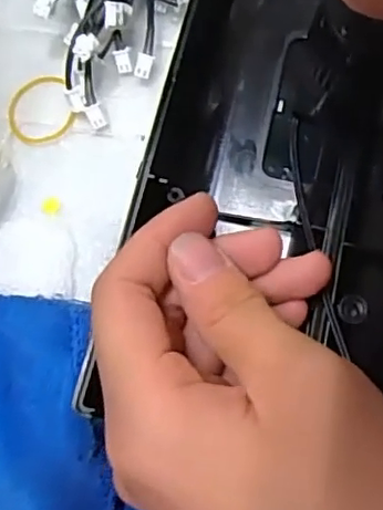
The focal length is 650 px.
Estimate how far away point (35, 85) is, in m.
0.266
